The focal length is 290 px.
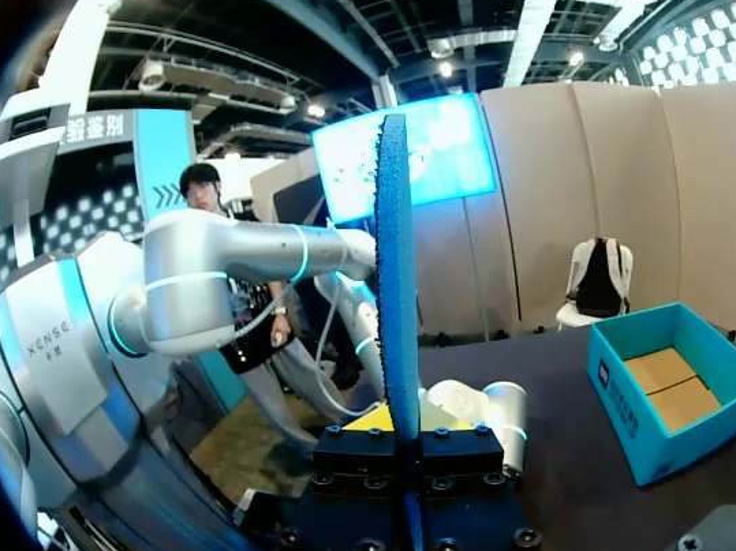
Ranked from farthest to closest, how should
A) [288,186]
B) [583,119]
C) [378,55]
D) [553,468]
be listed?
1. [378,55]
2. [288,186]
3. [583,119]
4. [553,468]

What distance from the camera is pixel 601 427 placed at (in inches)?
14.39

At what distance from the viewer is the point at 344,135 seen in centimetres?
164.4

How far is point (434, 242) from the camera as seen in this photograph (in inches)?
78.29

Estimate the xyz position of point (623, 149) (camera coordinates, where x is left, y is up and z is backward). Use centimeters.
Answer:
(-163.4, 90.1, -120.1)

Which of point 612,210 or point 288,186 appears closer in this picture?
point 612,210

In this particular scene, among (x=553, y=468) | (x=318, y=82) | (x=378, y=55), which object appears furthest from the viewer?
(x=318, y=82)

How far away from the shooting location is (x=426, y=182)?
1638 millimetres

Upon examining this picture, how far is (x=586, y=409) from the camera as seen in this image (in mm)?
426

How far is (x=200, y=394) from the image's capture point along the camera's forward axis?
196.3 centimetres

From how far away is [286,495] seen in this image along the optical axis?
1201 mm

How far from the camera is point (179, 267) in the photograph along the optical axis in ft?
0.981

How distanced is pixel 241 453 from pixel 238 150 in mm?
4760

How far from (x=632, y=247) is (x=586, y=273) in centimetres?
58.7

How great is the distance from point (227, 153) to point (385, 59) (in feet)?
10.040

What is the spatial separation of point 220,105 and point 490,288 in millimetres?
4226

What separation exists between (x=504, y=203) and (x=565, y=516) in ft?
5.919

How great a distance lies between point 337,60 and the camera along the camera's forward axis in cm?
326.9

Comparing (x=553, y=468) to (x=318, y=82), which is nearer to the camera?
(x=553, y=468)

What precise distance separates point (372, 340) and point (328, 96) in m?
4.467

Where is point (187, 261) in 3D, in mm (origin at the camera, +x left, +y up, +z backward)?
(225, 21, -307)

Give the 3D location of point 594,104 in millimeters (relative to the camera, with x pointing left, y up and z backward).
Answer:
(-1410, 1184, -1190)
